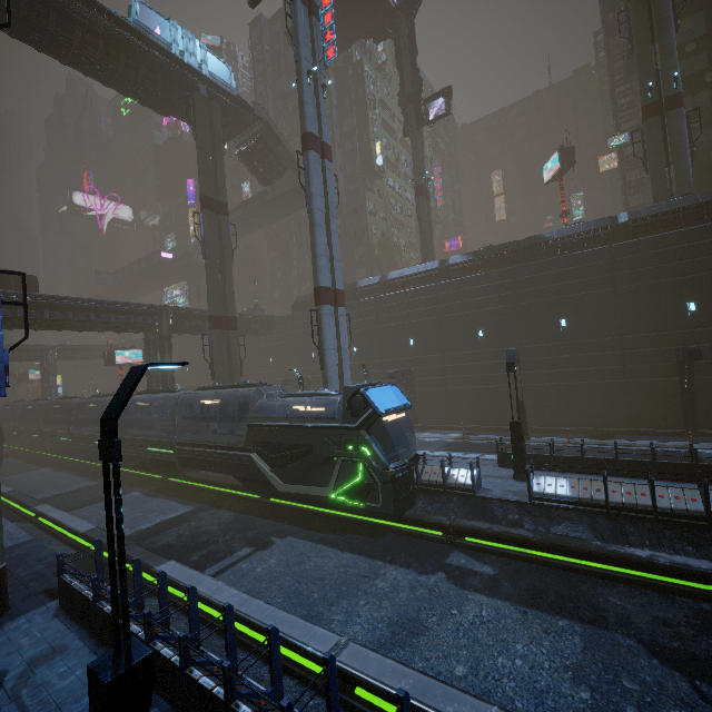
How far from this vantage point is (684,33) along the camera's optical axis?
28.2m

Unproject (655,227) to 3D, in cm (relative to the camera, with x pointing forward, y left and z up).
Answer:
(2239, -1886, 808)

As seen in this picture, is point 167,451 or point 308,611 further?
point 167,451

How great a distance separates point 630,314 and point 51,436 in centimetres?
4812

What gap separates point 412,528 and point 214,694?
9.37 m

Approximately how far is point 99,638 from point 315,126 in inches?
942

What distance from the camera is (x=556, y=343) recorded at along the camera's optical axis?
2505 cm

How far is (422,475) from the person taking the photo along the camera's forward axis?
51.6ft

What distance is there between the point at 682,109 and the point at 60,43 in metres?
41.6

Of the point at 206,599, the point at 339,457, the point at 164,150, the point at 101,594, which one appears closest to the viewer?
the point at 101,594

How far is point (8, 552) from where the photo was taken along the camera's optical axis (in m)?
12.5

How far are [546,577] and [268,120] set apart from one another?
41089mm

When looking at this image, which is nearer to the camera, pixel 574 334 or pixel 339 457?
pixel 339 457

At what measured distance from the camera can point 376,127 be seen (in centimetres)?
4841

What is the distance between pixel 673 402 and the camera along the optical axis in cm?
2172

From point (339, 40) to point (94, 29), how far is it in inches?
997

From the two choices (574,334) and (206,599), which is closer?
(206,599)

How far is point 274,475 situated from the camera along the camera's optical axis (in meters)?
15.9

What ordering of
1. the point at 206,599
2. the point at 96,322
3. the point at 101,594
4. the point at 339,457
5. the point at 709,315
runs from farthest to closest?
the point at 96,322 > the point at 709,315 > the point at 339,457 > the point at 206,599 > the point at 101,594

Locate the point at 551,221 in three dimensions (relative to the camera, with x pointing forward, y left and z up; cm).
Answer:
(7656, -4199, 2883)

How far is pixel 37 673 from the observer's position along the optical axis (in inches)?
273

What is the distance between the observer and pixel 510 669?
290 inches

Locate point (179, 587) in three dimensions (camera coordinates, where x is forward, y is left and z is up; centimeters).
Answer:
(1023, 507, -667)
